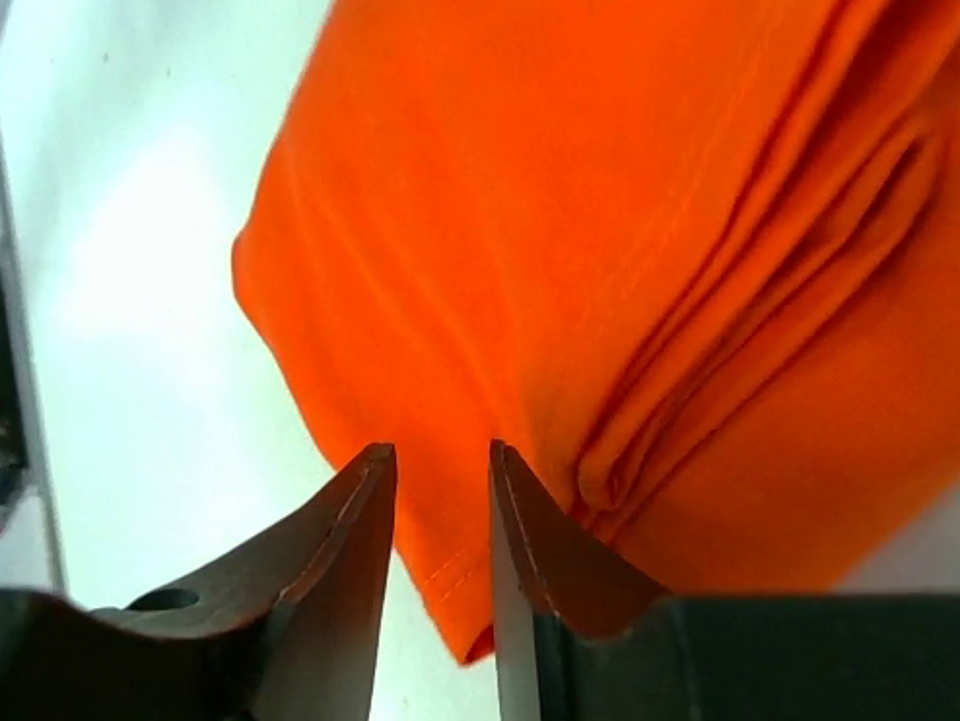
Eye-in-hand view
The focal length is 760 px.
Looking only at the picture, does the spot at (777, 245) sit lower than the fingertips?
No.
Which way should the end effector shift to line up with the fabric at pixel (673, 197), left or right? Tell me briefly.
right
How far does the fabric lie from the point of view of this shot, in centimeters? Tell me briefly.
About 13.1 cm from the camera.
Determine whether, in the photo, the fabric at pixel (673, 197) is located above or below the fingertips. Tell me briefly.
In the photo, the fabric at pixel (673, 197) is above the fingertips.
